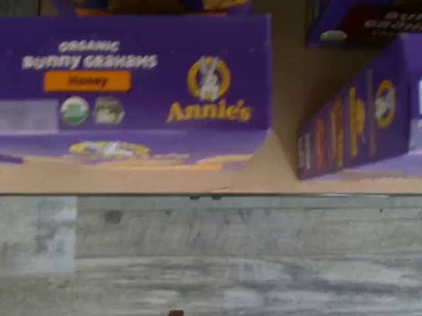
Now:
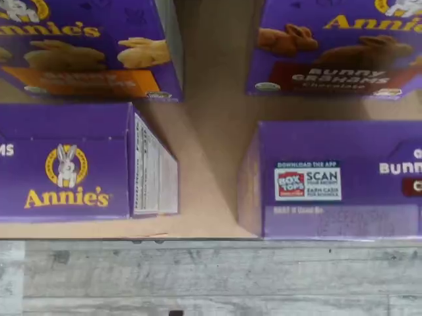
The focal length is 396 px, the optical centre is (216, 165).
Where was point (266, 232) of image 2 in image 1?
[412, 146]
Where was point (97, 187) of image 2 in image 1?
[240, 100]
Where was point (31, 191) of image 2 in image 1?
[175, 104]
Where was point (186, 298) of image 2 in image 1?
[237, 257]
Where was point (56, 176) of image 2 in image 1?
[199, 88]
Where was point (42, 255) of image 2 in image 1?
[94, 215]
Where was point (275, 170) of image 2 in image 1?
[419, 83]
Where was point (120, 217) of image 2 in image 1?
[262, 131]
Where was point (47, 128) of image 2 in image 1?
[188, 41]
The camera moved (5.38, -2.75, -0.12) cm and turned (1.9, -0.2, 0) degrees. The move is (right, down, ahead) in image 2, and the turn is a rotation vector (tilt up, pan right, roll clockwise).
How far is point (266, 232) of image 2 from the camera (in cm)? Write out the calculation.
Same point in image 1: (412, 146)
Lens distortion: small
Without the rotation = (412, 146) rotated by (-1.9, 0.2, 0) degrees = (414, 159)
Shift in x = 414 - 266 = 148 px
Pixels from centre = 414 - 216 = 198 px
Depth = (focal length × move right - pixels from centre × move ahead) / shift = (396 × 5.38 - 198 × (-0.12)) / 148 = (2130.48 - (-23.76)) / 148 = 2154.24 / 148 = 14.6 cm
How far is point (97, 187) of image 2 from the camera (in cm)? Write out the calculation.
Same point in image 1: (240, 100)
Lens distortion: small
Without the rotation = (240, 100) rotated by (-1.9, 0.2, 0) degrees = (241, 113)
Shift in x = 241 - 97 = 144 px
Pixels from centre = 241 - 216 = 25 px
Depth = (focal length × move right - pixels from centre × move ahead) / shift = (396 × 5.38 - 25 × (-0.12)) / 144 = (2130.48 - (-3)) / 144 = 2133.48 / 144 = 14.8 cm
